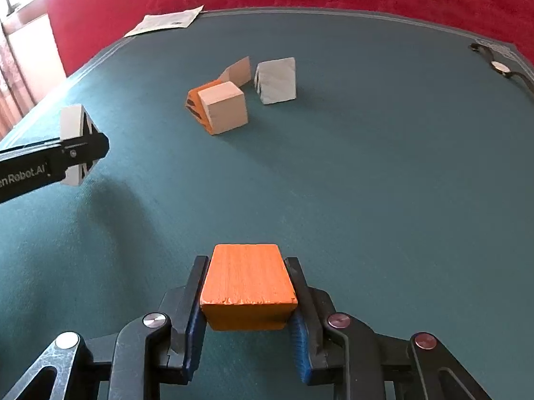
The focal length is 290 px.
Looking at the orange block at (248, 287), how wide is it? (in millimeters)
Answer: 29
